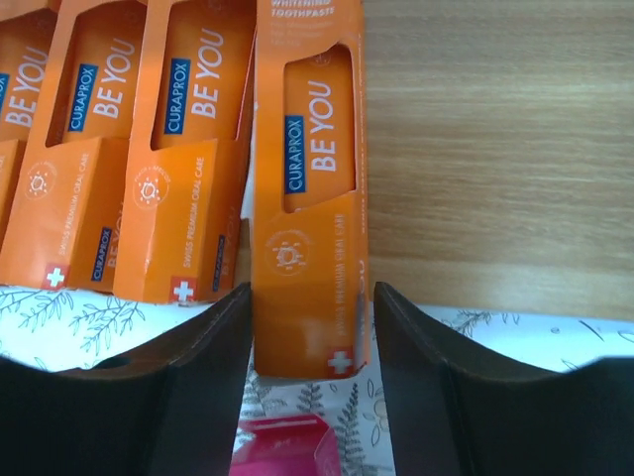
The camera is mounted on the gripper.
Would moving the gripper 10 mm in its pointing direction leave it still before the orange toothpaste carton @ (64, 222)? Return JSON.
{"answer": true}
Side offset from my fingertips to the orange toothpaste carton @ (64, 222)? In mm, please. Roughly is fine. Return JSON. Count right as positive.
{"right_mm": -97}
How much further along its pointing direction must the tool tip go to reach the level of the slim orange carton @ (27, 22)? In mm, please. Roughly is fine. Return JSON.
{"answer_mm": 108}
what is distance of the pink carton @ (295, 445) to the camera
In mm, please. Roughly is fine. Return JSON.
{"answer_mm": 145}
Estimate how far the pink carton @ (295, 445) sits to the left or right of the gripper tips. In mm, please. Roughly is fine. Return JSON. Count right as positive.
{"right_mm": -6}
